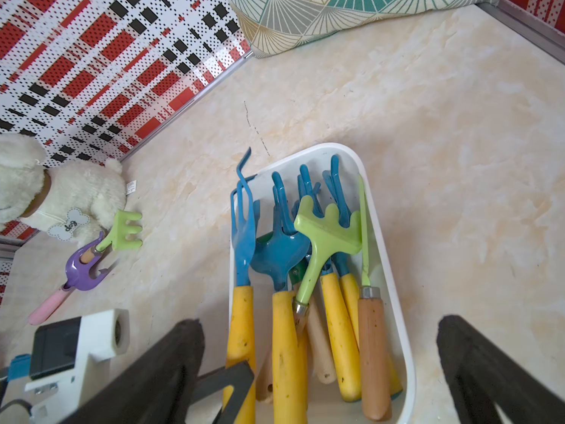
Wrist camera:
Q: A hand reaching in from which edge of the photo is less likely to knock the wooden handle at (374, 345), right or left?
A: left
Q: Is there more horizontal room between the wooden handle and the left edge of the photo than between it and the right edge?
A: yes
